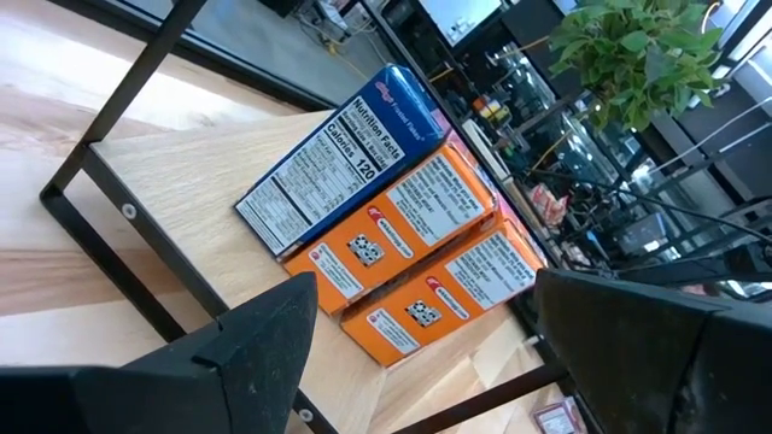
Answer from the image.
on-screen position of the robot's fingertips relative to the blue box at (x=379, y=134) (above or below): below
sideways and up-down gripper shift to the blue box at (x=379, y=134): 1.5cm to the left, then 3.0cm up
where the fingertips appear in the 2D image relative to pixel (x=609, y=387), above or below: above
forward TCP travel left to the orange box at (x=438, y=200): 7.9cm
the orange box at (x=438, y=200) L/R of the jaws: right
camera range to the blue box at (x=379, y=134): 17.8cm
